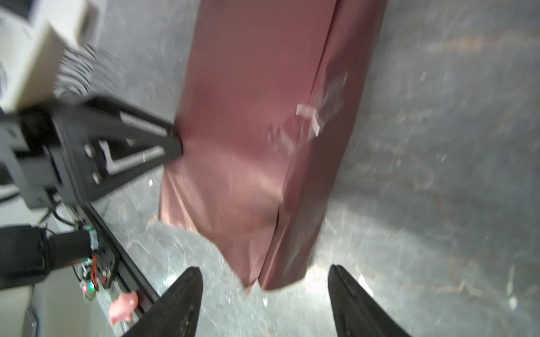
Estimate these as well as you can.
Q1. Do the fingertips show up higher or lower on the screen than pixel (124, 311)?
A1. In the picture, the fingertips appear higher than pixel (124, 311).

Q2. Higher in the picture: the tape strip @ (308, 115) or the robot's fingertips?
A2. The tape strip @ (308, 115) is higher in the picture.

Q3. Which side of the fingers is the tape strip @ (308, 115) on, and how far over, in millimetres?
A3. 25 millimetres to the right, roughly.

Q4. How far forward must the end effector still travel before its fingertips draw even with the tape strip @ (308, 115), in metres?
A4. Close to 0.050 metres.

